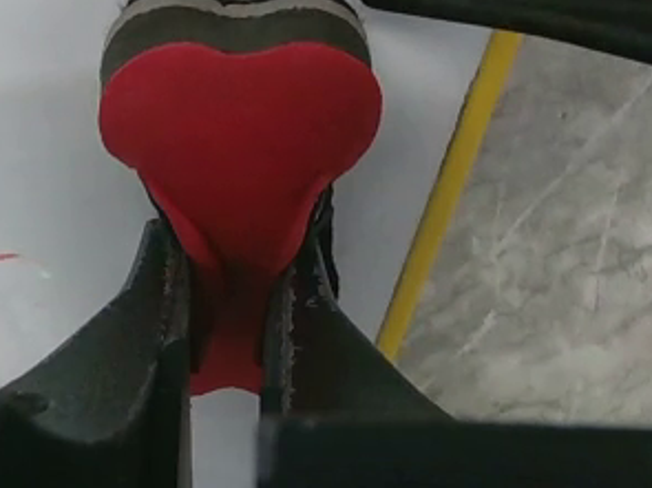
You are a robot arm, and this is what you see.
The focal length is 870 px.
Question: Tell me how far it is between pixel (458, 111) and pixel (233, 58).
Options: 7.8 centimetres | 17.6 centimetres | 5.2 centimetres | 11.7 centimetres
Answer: 5.2 centimetres

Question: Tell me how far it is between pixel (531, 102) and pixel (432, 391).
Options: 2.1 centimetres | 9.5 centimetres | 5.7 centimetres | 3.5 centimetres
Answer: 9.5 centimetres

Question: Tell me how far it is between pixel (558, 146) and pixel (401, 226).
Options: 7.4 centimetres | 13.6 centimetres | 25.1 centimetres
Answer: 13.6 centimetres

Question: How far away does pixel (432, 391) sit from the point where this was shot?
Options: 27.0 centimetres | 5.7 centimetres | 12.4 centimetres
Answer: 27.0 centimetres

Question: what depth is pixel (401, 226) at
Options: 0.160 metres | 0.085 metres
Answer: 0.160 metres

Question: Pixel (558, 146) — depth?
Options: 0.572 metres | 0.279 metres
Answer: 0.279 metres

